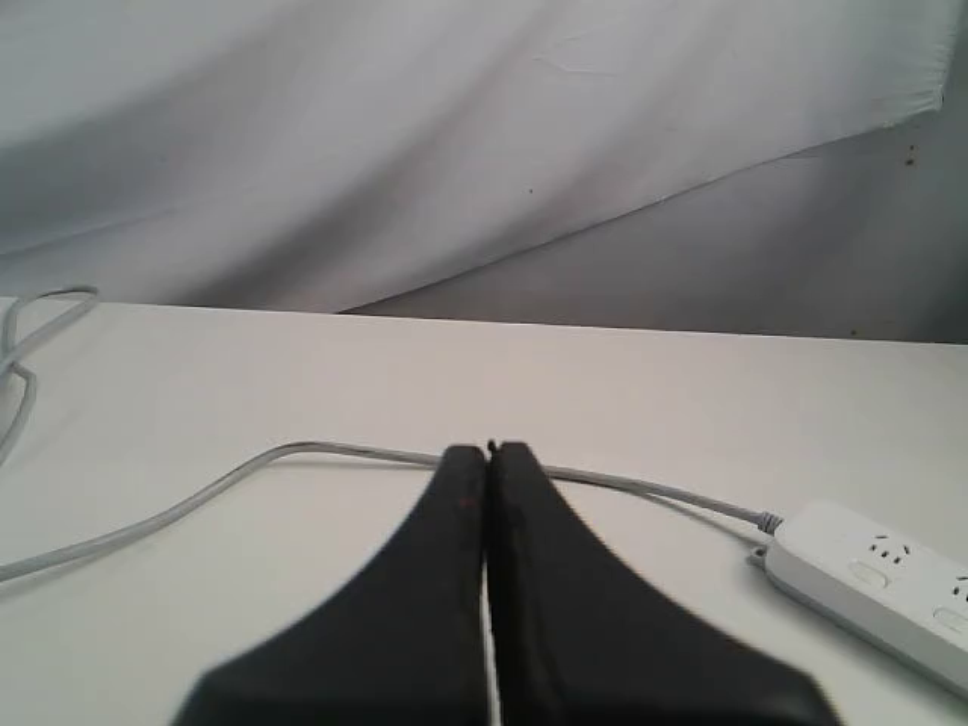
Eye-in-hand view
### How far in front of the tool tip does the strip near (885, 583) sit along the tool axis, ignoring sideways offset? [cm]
21 cm

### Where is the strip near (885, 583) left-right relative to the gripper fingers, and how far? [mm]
Right by 202 mm

